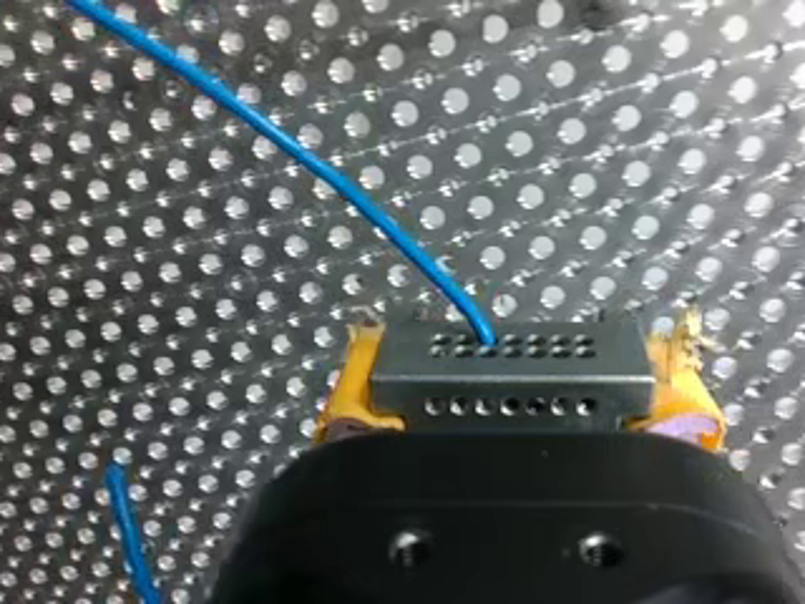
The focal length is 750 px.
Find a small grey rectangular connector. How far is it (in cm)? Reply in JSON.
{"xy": [564, 378], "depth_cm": 11.5}
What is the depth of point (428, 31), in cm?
27.4
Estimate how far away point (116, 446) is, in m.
0.361
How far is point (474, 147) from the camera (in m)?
0.283
